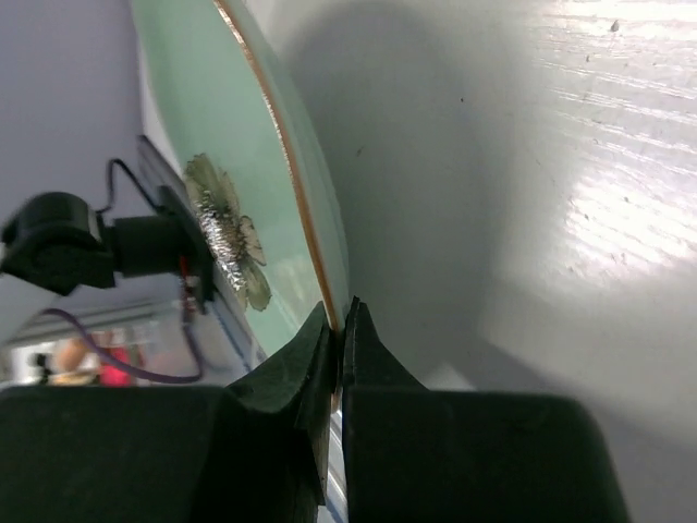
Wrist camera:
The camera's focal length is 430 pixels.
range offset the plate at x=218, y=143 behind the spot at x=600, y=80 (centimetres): 12
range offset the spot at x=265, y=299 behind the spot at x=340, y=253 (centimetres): 10
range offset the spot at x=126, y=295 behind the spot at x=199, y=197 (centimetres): 53
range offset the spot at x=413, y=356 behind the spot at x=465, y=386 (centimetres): 2
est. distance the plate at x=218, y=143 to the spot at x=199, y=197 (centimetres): 6
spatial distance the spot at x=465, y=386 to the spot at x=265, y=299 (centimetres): 13
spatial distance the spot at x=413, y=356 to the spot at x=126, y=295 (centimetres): 76
